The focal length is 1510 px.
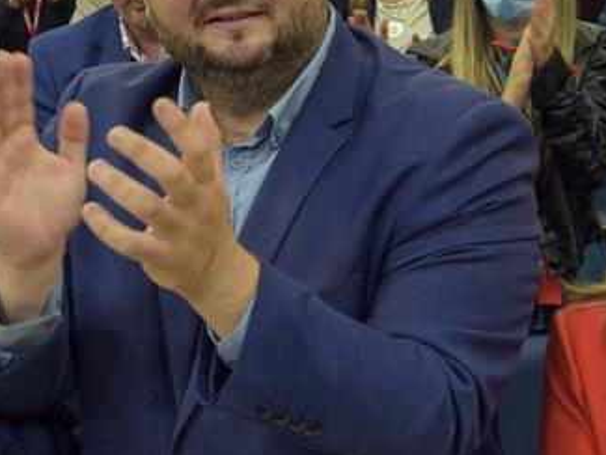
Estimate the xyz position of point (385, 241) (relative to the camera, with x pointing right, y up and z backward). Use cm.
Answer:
(8, -1, -151)

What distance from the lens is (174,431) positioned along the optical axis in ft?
5.01

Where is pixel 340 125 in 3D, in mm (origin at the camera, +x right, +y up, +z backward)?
(38, 103, -1528)

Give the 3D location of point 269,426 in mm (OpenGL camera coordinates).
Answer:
(-30, -178, -1353)

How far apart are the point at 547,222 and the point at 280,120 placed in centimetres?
143

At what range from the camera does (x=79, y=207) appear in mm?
1420

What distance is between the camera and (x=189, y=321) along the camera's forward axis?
1508mm

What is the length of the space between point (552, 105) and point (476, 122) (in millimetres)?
1360

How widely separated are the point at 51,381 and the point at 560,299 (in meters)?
1.60

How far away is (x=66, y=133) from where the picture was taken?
1447 mm

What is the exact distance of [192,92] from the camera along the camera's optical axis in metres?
1.67

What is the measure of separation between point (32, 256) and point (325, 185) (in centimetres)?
30

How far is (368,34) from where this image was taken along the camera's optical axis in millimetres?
1694

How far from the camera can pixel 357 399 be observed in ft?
4.35

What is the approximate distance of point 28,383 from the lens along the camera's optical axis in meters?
1.55

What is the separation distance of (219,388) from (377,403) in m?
0.15

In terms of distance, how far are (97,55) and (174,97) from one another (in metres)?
1.53

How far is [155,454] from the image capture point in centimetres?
155
